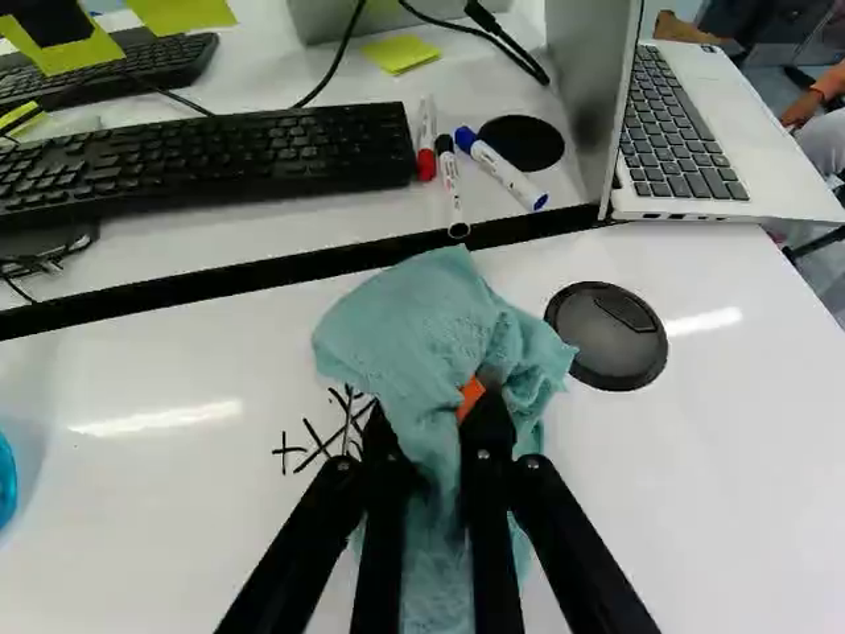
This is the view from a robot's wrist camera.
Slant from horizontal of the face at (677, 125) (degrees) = 1
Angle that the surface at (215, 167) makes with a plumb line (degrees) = 86
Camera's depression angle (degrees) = 63
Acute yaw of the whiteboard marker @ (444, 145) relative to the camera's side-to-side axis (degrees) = 85
